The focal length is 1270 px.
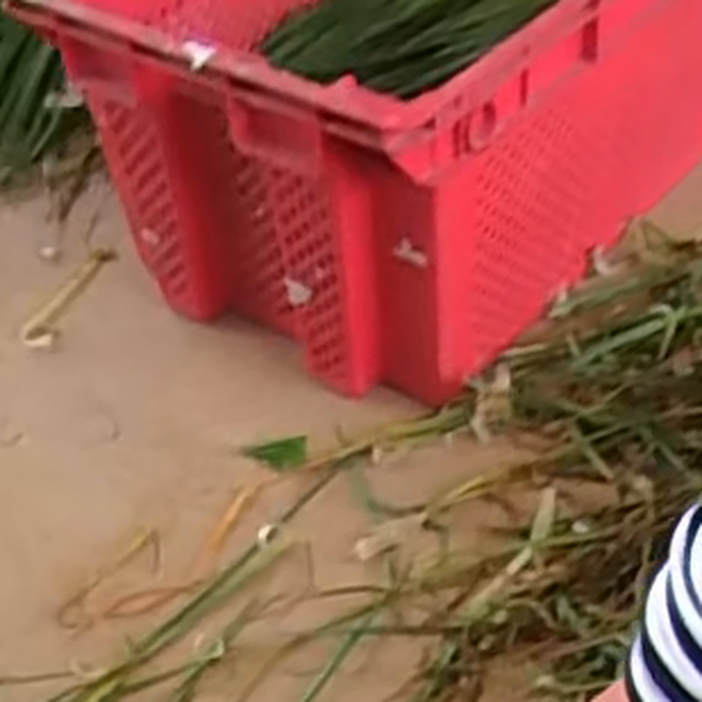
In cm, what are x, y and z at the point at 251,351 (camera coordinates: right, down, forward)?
(-9.0, 0.1, 114.8)

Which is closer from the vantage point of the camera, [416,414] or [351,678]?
[351,678]

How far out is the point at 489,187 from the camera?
96.6 centimetres

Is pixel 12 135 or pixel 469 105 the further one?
pixel 12 135

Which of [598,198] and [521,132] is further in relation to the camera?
[598,198]

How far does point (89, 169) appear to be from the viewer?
138.1 centimetres

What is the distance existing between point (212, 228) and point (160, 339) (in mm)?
137

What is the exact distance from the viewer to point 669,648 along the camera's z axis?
0.323 meters

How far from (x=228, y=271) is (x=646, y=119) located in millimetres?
399

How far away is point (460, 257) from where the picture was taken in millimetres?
990

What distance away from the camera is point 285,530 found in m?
0.966

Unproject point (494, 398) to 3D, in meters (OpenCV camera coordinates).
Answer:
(0.117, 0.039, 1.031)

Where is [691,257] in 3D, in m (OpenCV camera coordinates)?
(0.319, -0.087, 1.187)

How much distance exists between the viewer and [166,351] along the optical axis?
114.9cm

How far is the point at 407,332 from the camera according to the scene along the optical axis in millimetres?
1023

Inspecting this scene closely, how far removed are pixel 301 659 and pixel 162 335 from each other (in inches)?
15.24

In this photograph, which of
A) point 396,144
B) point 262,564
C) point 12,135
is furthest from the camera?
point 12,135

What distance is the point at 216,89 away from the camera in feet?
3.094

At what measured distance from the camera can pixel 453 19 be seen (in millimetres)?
1194

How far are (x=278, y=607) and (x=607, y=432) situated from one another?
0.297 m

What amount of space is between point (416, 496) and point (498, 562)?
0.090 meters

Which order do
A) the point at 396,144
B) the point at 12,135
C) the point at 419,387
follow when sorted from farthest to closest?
the point at 12,135 > the point at 419,387 > the point at 396,144

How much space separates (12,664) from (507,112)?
53.7 centimetres
